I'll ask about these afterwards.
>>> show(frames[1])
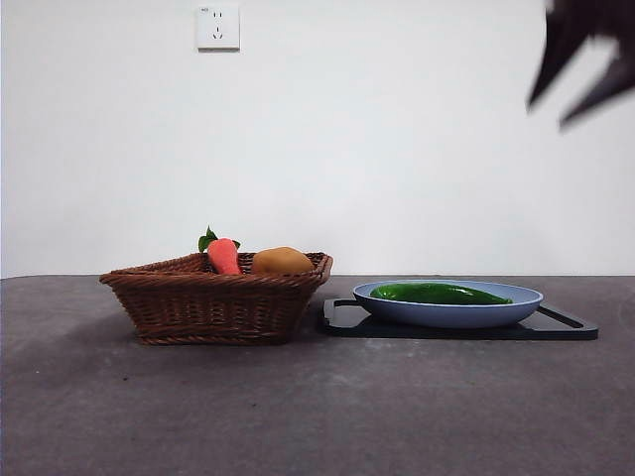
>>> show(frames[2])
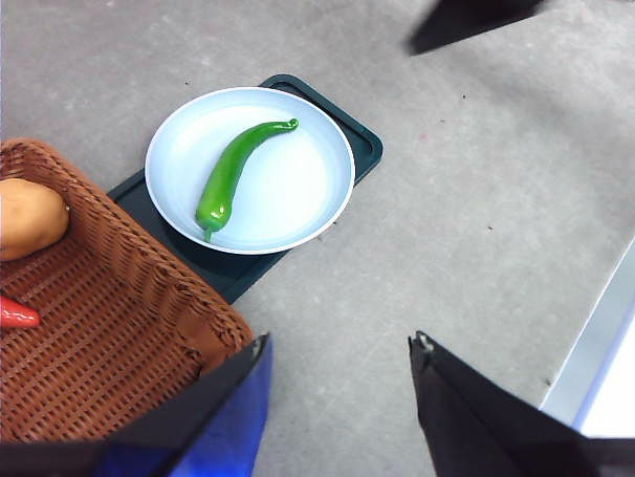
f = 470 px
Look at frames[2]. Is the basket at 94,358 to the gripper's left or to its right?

Left.

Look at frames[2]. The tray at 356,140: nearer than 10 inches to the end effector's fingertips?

Nope.

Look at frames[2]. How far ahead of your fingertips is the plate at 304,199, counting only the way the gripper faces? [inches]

14.1 inches.

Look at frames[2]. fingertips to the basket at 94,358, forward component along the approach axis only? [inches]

8.5 inches.

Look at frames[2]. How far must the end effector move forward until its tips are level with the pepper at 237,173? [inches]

14.0 inches.

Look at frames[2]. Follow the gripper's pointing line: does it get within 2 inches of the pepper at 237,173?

Nope.

